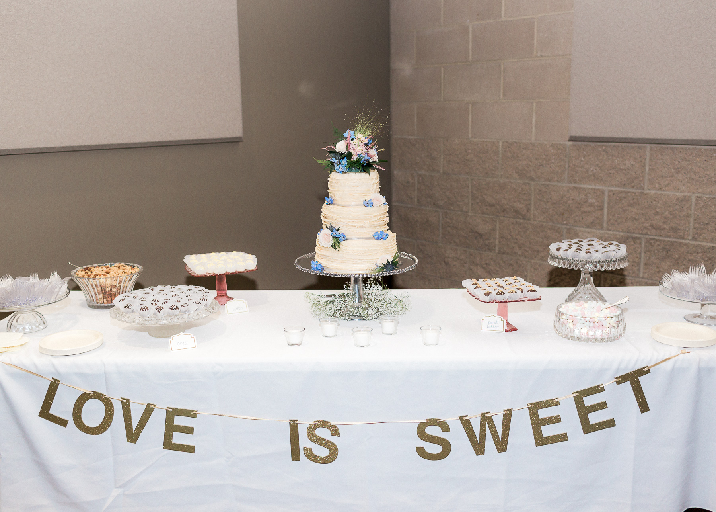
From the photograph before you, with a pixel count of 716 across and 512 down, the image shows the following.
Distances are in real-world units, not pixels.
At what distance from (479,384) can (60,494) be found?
4.32ft

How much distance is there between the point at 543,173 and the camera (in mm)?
3322

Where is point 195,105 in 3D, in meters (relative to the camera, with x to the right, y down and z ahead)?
(-0.79, -0.73, 3.02)

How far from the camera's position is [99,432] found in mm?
1847

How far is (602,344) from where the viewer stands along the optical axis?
6.13 ft

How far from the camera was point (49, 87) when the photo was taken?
8.43 ft

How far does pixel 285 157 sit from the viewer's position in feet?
11.3

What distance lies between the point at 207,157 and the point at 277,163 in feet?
1.40

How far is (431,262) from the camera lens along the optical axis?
395 centimetres

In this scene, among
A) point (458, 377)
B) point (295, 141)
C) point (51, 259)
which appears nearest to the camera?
point (458, 377)

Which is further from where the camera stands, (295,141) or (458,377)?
(295,141)

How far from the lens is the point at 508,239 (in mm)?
3529

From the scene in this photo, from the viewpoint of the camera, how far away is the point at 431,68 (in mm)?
3695

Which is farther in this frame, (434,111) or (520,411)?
(434,111)

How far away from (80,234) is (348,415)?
1634 mm

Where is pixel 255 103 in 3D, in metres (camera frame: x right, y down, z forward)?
(-0.54, -0.80, 3.27)

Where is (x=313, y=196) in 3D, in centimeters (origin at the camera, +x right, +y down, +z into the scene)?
(-26, -35, 363)

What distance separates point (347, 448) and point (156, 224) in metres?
1.68

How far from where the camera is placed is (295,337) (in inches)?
74.4

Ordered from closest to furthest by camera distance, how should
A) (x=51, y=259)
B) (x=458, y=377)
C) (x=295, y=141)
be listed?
(x=458, y=377) → (x=51, y=259) → (x=295, y=141)

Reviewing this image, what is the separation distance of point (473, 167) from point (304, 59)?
1.14 meters

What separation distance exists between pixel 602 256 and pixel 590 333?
289 millimetres

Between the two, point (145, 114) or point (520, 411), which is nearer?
point (520, 411)
